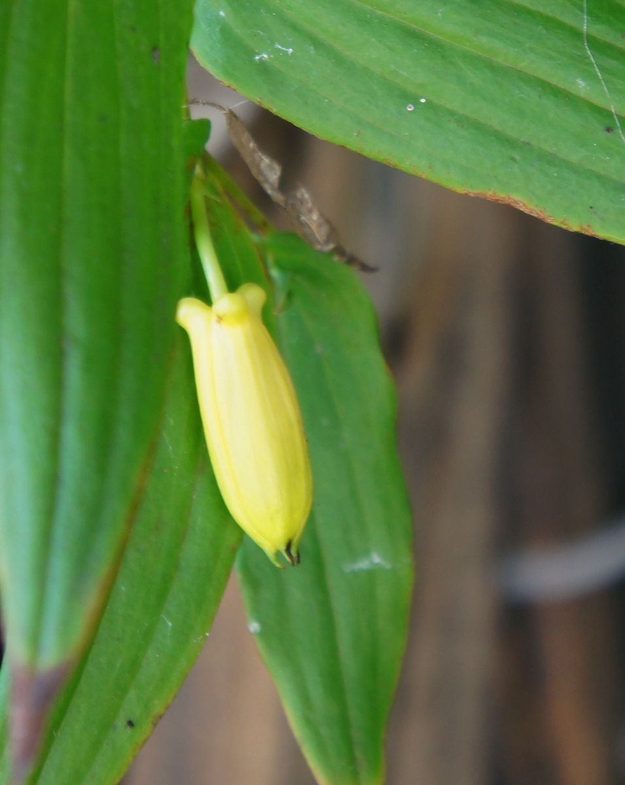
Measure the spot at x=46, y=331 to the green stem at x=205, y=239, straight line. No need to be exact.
0.04 m.
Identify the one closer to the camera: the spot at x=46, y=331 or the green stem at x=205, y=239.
The spot at x=46, y=331.
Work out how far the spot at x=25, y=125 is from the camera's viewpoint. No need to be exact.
0.11 m.
